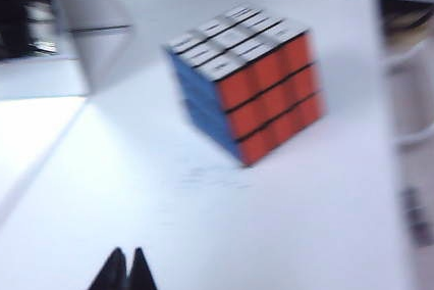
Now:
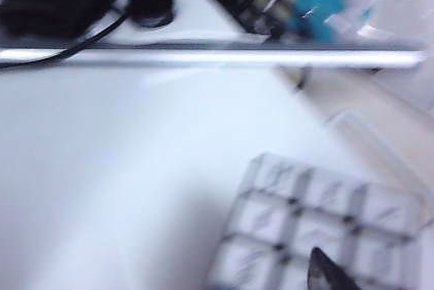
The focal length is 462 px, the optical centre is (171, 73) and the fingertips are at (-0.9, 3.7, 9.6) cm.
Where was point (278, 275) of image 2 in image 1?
[195, 45]
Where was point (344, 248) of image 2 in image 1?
[238, 42]
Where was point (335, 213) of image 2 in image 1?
[253, 29]
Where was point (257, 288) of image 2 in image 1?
[181, 48]
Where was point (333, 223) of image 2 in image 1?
[247, 32]
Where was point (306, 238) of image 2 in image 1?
[224, 35]
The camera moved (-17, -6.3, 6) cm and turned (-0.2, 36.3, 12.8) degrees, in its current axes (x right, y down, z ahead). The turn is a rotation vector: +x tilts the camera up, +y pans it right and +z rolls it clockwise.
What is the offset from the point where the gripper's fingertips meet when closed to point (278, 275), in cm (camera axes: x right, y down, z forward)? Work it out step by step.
Same point in image 1: (195, 45)
Lens distortion: small
Without the rotation = (195, 45) rotated by (0.2, -36.3, -12.8) degrees = (-139, 70)
Disparity in x = -139 - 278 = -417 px
Pixels from centre = -139 - 171 = -310 px
Depth = (focal length · move right - pixels from centre · move ahead) / disparity = (462 · (-17) - (-310) · 6) / (-417) = (-7854 - (-1860)) / (-417) = -5994 / (-417) = 14.4 cm
Right of the camera = (x - centre x) · depth / focal length = (278 - 171) · 14.4 / 462 = 3.3 cm
Down from the camera = (y - centre y) · depth / focal length = (275 - 73) · 14.4 / 462 = 6.3 cm
From the fingertips = (right, down, depth) - fingertips = (3.3, 6.3, 14.4) - (-0.9, 3.7, 9.6) = (4.2, 2.6, 4.8) cm
Would closing now pinch that exact spot? no
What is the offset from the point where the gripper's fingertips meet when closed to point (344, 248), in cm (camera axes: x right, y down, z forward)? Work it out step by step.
Same point in image 1: (238, 42)
Lens distortion: small
Without the rotation = (238, 42) rotated by (0.2, -36.3, -12.8) degrees = (-83, 57)
Disparity in x = -83 - 344 = -427 px
Pixels from centre = -83 - 171 = -254 px
Depth = (focal length · move right - pixels from centre · move ahead) / disparity = (462 · (-17) - (-254) · 6) / (-427) = (-7854 - (-1524)) / (-427) = -6330 / (-427) = 14.8 cm
Right of the camera = (x - centre x) · depth / focal length = (344 - 171) · 14.8 / 462 = 5.5 cm
Down from the camera = (y - centre y) · depth / focal length = (248 - 73) · 14.8 / 462 = 5.6 cm
From the fingertips = (right, down, depth) - fingertips = (5.5, 5.6, 14.8) - (-0.9, 3.7, 9.6) = (6.4, 1.9, 5.2) cm
Would closing now pinch that exact spot? no
